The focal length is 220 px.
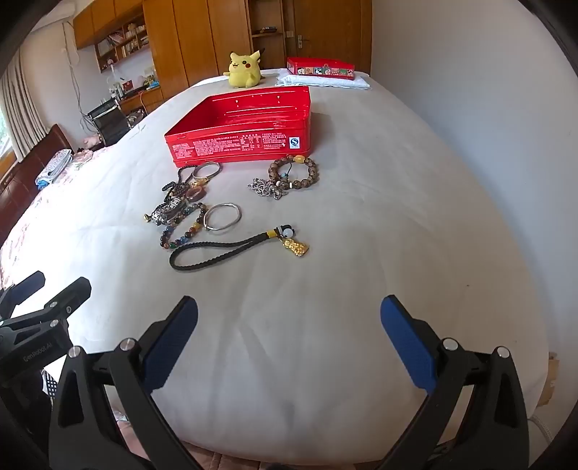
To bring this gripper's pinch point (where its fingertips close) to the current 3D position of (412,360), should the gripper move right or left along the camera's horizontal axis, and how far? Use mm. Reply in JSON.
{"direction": "right", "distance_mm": 47}

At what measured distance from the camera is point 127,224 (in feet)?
0.878

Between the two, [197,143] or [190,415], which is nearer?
[190,415]

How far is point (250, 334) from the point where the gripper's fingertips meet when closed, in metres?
0.071

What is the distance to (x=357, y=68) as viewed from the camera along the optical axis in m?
2.058

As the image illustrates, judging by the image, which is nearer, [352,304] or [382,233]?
[352,304]

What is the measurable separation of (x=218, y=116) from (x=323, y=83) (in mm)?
429

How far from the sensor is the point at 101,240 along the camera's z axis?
251 mm

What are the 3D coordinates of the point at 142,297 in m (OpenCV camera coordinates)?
(-0.159, 0.065, 0.193)

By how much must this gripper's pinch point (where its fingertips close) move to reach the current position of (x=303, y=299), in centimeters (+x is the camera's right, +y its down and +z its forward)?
(1.1, 1.9, 6.1)

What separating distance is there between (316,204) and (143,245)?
22.8 centimetres

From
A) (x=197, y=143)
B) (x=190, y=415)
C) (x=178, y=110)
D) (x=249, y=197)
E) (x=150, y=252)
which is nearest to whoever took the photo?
(x=190, y=415)

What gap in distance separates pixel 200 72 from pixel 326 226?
2430 mm

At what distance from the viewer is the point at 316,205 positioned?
265mm

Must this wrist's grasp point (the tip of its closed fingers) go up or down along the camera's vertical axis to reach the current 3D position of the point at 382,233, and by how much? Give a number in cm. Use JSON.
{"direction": "up", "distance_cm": 4.1}

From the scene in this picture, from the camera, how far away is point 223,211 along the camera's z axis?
26.8cm

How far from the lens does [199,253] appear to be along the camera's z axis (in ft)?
0.747

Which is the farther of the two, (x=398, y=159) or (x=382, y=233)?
(x=398, y=159)

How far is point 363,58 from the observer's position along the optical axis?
194.2 centimetres

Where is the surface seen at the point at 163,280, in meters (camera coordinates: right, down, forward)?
(-0.135, 0.047, 0.206)

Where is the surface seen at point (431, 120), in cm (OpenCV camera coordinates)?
(94.0, -76.9, 110.2)

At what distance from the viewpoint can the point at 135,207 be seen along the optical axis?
0.291 meters

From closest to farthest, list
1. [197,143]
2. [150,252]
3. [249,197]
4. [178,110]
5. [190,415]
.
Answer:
[190,415]
[150,252]
[249,197]
[197,143]
[178,110]

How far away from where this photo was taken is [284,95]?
441 millimetres

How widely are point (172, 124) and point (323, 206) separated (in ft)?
1.785

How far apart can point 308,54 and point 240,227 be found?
2.757 metres

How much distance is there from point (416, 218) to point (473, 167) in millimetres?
1002
